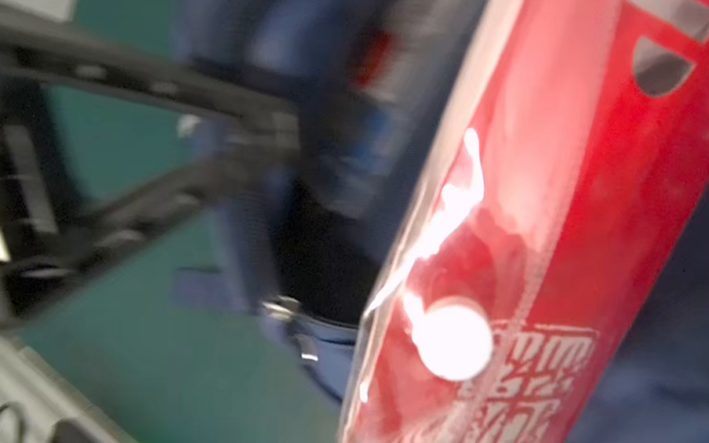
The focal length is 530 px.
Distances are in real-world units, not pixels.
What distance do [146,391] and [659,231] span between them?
404mm

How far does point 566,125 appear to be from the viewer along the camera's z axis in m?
0.10

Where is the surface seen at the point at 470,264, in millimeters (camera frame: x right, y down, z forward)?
(22, 8, 101)

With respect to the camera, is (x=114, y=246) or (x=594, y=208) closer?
(x=594, y=208)

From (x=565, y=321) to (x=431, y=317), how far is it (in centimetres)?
3.3

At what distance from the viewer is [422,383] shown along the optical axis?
0.10m

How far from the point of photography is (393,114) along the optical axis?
0.24 m

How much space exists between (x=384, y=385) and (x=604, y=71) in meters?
0.07

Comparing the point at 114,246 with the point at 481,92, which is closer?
the point at 481,92

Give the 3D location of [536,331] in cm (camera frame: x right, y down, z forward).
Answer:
(3.7, 2.1, 10.8)

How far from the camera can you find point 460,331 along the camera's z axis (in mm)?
99

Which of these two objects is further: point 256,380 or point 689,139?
point 256,380

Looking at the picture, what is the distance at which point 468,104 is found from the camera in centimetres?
9.9

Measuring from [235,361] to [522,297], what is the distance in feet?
1.02

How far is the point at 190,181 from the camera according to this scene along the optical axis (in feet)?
0.45

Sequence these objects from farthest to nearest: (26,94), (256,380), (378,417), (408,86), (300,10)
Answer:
(256,380), (408,86), (300,10), (26,94), (378,417)

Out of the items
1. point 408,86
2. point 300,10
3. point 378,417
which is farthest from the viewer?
point 408,86

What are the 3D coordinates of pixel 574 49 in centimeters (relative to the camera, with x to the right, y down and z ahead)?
(4.0, -2.9, 9.9)

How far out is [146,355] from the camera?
1.398 ft

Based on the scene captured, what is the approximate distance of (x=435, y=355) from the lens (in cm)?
9.9

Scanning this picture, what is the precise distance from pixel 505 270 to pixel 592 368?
1.53 inches

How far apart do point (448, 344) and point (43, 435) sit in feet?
1.67

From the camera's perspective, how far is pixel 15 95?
115 millimetres
